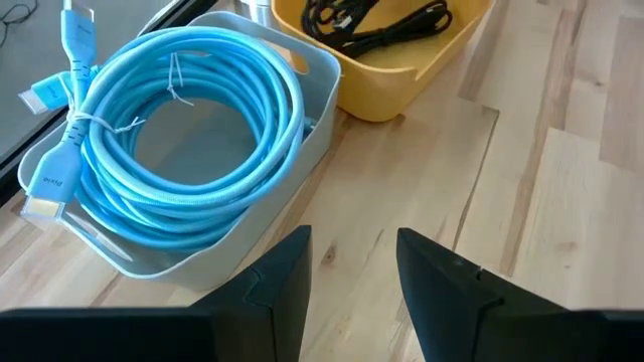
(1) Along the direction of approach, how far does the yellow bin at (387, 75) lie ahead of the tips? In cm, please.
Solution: About 15.1 cm, forward only.
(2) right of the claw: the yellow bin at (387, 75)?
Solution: Yes
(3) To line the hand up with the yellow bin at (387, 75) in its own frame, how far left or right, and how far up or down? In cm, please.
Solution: The gripper should go 3.5 cm to the right and 4.9 cm up.
